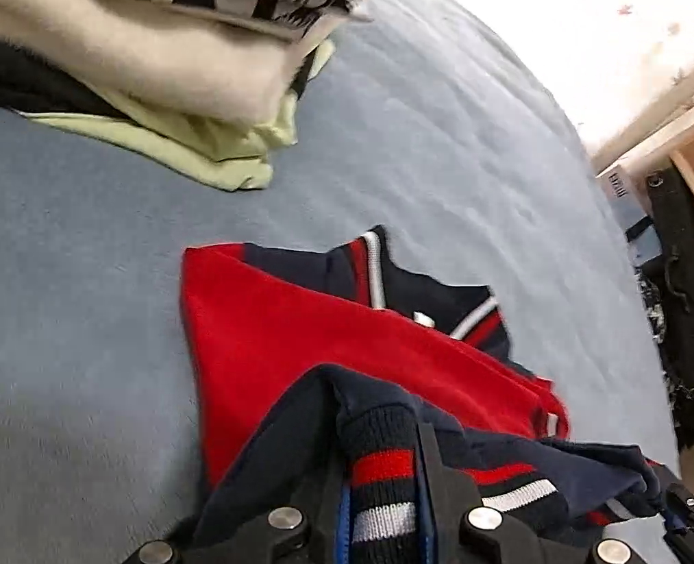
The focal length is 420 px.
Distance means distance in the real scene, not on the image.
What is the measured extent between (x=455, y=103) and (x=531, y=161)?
17.6cm

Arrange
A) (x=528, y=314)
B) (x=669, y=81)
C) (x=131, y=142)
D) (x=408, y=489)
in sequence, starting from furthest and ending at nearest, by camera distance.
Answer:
(x=669, y=81) → (x=528, y=314) → (x=131, y=142) → (x=408, y=489)

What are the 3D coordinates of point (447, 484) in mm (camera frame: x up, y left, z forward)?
(-44, -21, 82)

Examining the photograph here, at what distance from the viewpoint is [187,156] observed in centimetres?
23.8

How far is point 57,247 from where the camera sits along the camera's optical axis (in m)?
0.171

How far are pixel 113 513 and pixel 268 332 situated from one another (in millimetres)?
115

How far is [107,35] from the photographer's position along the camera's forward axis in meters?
0.178

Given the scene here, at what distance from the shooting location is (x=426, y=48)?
1.803 feet

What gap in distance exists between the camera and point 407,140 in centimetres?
40.4

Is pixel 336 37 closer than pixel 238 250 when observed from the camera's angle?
No

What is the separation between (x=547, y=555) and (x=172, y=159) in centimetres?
25.7

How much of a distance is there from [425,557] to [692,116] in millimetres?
1548

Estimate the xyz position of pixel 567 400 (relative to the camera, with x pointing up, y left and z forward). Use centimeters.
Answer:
(-11.6, -22.4, 37.6)

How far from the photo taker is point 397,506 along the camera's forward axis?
0.268ft

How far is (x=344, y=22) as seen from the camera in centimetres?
45.6

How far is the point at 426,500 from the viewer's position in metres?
0.078

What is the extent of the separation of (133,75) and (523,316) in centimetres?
38.1

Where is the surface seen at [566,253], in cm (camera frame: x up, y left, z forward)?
(4.7, -30.8, 53.9)

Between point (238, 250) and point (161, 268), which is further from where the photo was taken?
point (238, 250)

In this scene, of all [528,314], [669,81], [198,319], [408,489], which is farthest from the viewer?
[669,81]

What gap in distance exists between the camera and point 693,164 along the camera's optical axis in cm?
97.8

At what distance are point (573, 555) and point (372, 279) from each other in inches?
8.41

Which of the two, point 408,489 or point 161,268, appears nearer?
point 408,489
